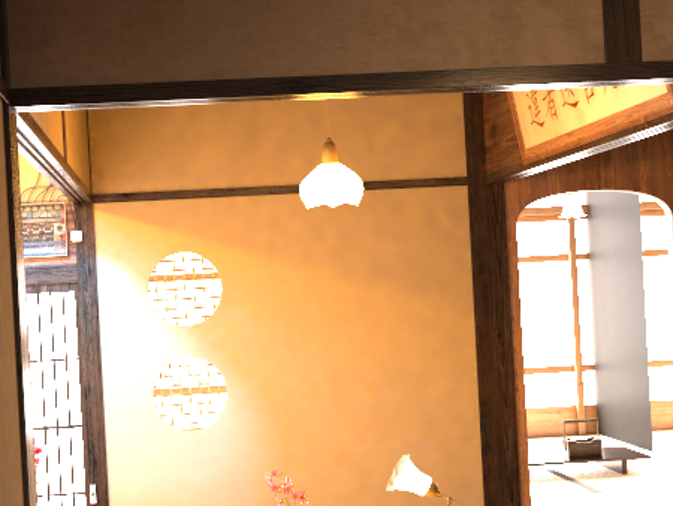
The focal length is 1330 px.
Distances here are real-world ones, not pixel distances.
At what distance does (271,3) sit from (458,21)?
52cm

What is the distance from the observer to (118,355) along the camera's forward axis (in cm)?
741

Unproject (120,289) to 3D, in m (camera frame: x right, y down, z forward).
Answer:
(-1.22, 0.21, 7.42)

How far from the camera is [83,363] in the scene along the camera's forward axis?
738 centimetres

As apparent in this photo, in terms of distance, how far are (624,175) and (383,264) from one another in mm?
1496

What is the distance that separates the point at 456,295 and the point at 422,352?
0.38m

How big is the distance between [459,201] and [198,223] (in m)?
1.51

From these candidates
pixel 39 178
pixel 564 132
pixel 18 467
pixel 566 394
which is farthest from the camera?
pixel 566 394

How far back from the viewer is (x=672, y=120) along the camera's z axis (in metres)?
4.90

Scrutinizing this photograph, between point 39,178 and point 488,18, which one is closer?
point 488,18

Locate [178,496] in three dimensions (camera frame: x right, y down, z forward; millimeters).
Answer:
(-893, 1376, 7430)

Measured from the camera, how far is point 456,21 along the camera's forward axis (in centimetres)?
373

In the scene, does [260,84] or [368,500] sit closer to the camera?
[260,84]

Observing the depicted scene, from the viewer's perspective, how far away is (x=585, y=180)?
7.78 m

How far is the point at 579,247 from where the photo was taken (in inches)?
651

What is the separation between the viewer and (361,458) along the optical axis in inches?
298

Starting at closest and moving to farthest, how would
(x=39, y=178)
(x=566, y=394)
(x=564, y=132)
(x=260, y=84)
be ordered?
(x=260, y=84)
(x=564, y=132)
(x=39, y=178)
(x=566, y=394)

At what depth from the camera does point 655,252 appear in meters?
12.2

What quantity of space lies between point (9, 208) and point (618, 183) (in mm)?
5003

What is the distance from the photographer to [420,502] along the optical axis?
7.61 metres

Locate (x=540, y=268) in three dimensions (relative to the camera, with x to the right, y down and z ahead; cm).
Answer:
(249, 20, 1642)

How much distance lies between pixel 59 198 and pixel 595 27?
14.1 ft
